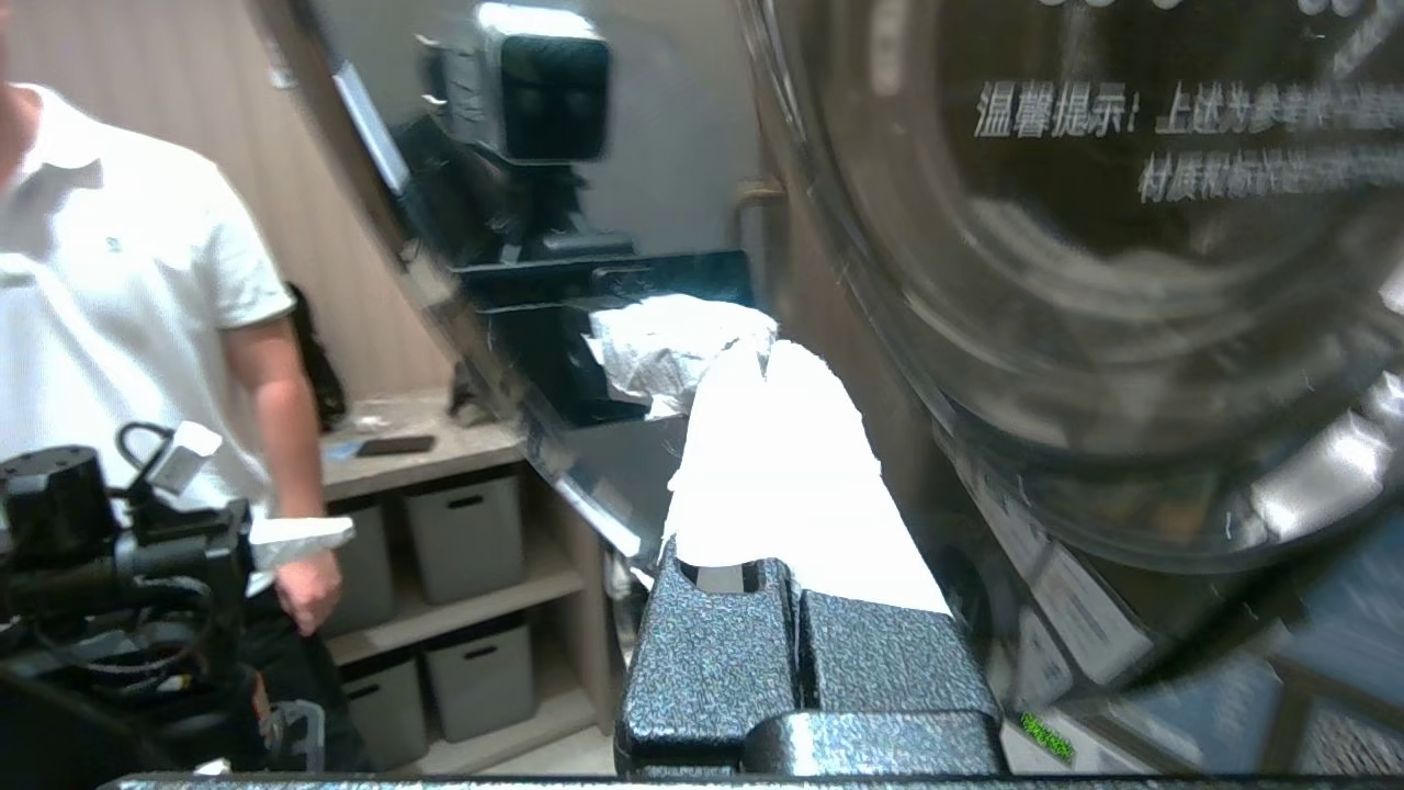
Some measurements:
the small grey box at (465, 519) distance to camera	5.5 ft
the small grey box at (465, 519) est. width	0.8 ft
